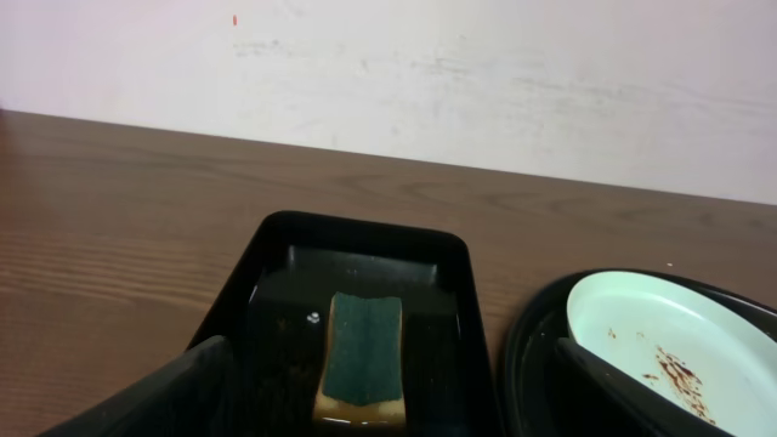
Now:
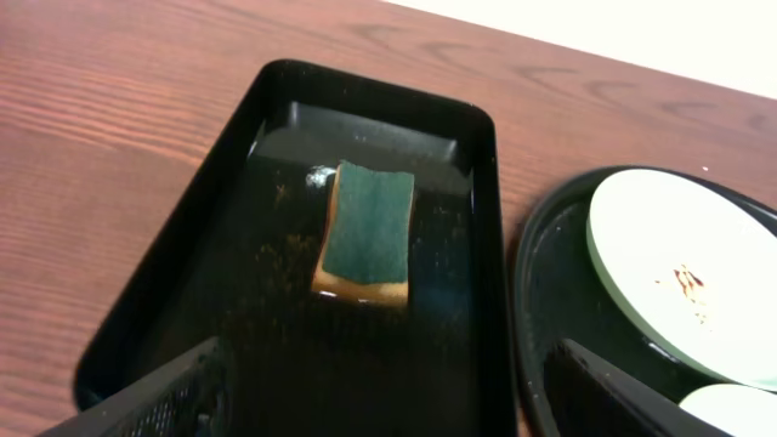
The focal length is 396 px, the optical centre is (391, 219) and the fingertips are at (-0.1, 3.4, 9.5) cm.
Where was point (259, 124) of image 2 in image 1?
[261, 268]
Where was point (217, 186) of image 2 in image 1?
[224, 326]
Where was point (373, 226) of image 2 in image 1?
[367, 349]
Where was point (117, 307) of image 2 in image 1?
out of view
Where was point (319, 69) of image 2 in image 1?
[312, 216]
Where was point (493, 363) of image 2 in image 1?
out of view
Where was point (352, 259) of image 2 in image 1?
[350, 381]
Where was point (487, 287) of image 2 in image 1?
[479, 397]
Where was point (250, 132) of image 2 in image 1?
[254, 276]
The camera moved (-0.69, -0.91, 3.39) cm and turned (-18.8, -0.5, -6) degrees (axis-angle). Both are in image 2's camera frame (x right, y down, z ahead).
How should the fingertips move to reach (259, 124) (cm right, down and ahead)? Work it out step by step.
Same point in image 1: (261, 268)
Lens distortion: small
With the camera's turn undone = (261, 268) rotated by (18.8, 0.5, 6) degrees = (265, 123)
Disparity in x = 265 − 259 = 6 px, too small to triangulate
Estimated depth ≈ 29.8 cm
Right of the camera = (x − centre x) × depth ÷ focal length = (259 − 391) × 29.8 ÷ 396 = -9.9 cm
Down from the camera = (y − centre y) × depth ÷ focal length = (124 − 219) × 29.8 ÷ 396 = -7.1 cm
From the fingertips = (right, down, depth) − fingertips = (-9.9, -7.1, 29.8) − (-0.1, 3.4, 9.5) = (-9.8, -10.5, 20.3) cm
Is that point where the fingertips would close? no
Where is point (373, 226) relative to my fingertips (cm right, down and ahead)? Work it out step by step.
Same point in image 1: (367, 349)
Lens distortion: small
With the camera's turn undone = (367, 349) rotated by (18.8, 0.5, 6) degrees = (365, 212)
Disparity in y = 212 − 226 = -14 px
Pixels from centre = 212 − 219 = -7 px
Depth = (focal length × move down − pixels from centre × move ahead) ÷ disparity = (396 × (-0.91) − (-7) × 3.39) ÷ (-14) = (-360.36 − (-23.73)) ÷ (-14) = -336.63 ÷ (-14) = 24.0 cm
Right of the camera = (x − centre x) × depth ÷ focal length = (373 − 391) × 24.0 ÷ 396 = -1.1 cm
Down from the camera = (y − centre y) × depth ÷ focal length = (226 − 219) × 24.0 ÷ 396 = 0.4 cm
From the fingertips = (right, down, depth) − fingertips = (-1.1, 0.4, 24.0) − (-0.1, 3.4, 9.5) = (-1.0, -3.0, 14.5) cm
Is that point where the fingertips would close? no
